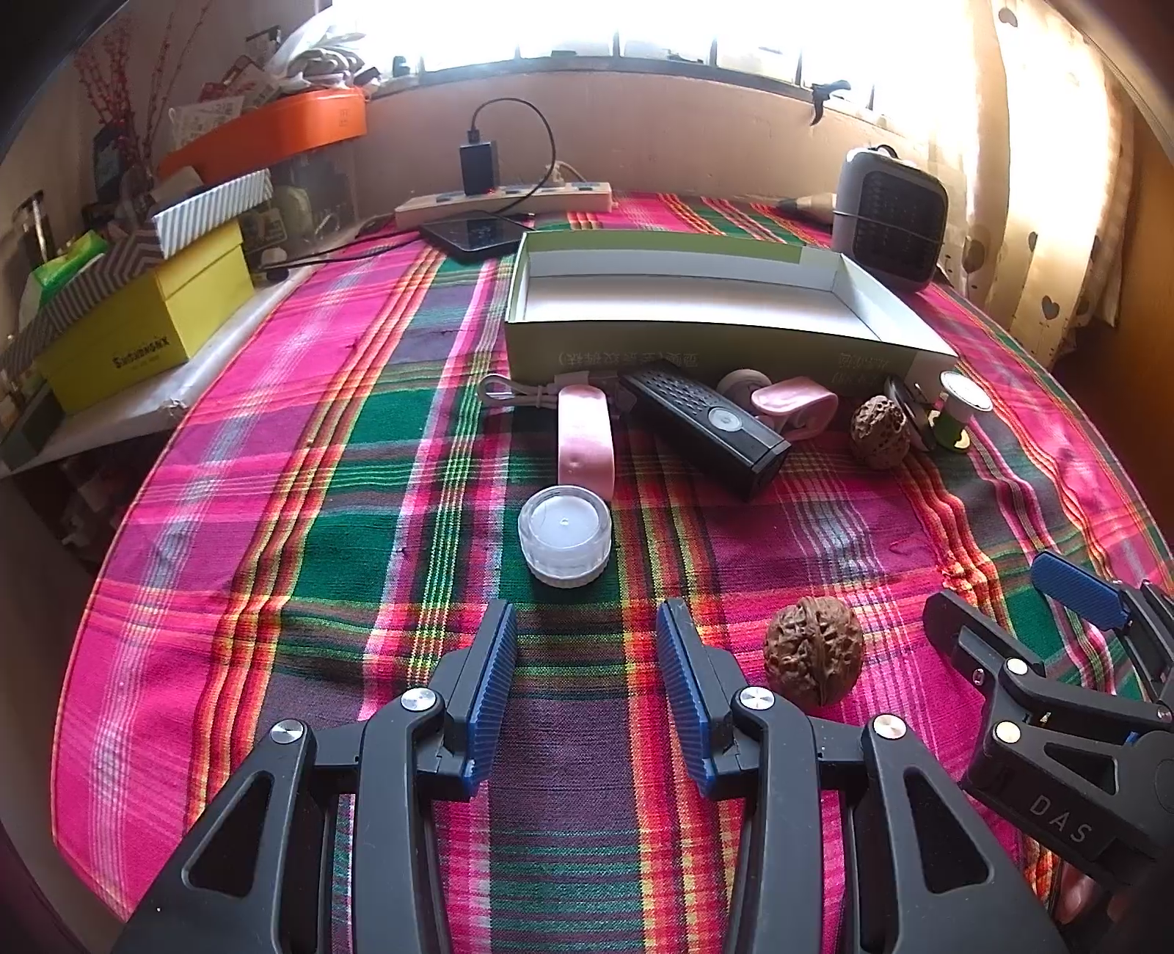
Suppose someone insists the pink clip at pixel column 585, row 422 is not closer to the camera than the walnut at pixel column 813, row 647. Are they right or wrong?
right
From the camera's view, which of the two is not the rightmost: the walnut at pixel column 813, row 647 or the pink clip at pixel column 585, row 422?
the pink clip
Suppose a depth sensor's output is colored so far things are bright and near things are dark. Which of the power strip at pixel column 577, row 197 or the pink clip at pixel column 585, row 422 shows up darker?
the pink clip
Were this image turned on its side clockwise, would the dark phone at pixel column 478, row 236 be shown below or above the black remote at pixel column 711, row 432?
above
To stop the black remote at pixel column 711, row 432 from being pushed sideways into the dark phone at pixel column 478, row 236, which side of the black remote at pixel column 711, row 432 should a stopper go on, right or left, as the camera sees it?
left
